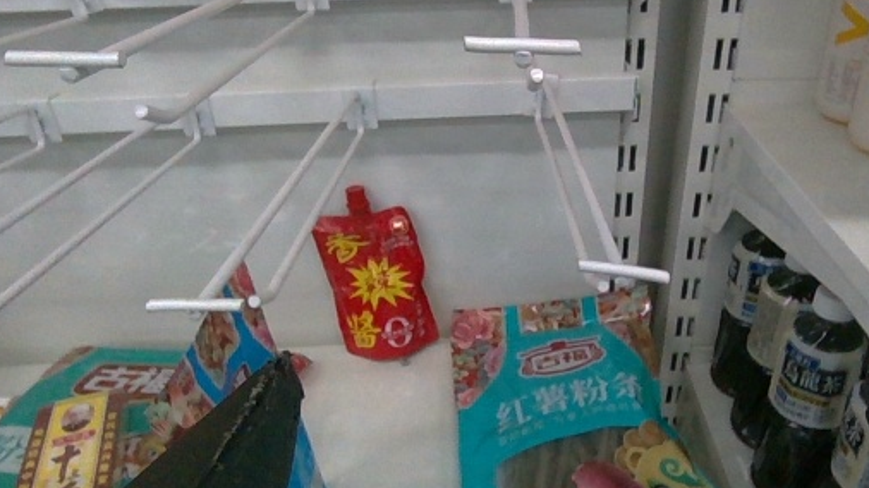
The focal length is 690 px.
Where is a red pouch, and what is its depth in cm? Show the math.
Location: (370, 250)
Endpoints: (331, 285), (421, 258)
Apparent size = sqrt((421 - 331)**2 + (285 - 258)**2) = 94 px
Actual size ~ 9.0 cm
Depth = focal length * actual size / apparent size = 690 * 9.0 / 94 = 66.1 cm
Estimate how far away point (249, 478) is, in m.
0.082
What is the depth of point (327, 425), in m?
0.612
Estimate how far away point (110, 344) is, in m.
0.684
